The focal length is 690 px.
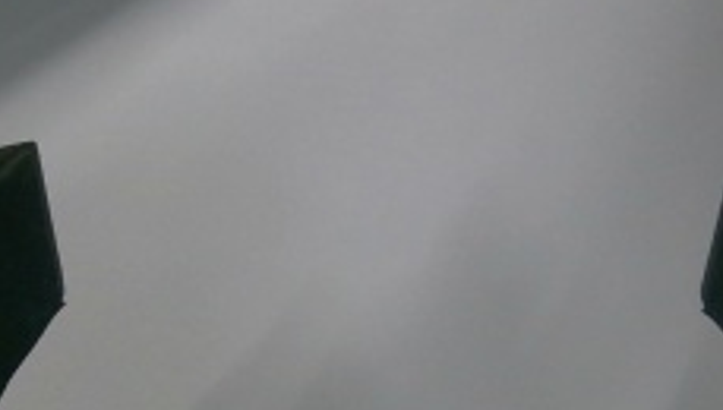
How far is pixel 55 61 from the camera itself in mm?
185

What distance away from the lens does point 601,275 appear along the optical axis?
0.160 meters

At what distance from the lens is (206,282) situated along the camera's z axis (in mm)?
152

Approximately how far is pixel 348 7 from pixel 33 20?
0.301ft

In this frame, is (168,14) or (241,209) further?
(168,14)

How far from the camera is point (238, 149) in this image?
17.3cm

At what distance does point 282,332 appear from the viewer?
0.483ft

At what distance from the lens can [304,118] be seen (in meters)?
0.179

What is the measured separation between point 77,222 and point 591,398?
12.1 centimetres

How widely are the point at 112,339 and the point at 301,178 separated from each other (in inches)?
2.27

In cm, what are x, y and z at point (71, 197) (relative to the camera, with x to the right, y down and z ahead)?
(-7.0, -0.2, 16.2)

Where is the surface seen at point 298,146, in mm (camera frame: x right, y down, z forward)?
(-16, -15, 174)

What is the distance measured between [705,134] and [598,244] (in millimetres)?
50

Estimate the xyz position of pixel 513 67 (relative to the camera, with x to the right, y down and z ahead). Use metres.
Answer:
(0.042, -0.039, 0.194)

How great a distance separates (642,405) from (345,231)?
2.87 inches

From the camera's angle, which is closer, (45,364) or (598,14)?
(45,364)

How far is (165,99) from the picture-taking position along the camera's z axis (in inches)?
7.09

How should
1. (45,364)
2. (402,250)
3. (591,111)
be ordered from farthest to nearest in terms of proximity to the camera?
(591,111)
(402,250)
(45,364)

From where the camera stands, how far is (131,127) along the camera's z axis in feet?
0.571

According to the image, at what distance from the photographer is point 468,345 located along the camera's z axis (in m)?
0.149

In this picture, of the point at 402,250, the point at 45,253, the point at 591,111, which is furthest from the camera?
the point at 591,111

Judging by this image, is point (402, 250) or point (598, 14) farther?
point (598, 14)

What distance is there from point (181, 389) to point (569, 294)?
0.087 meters
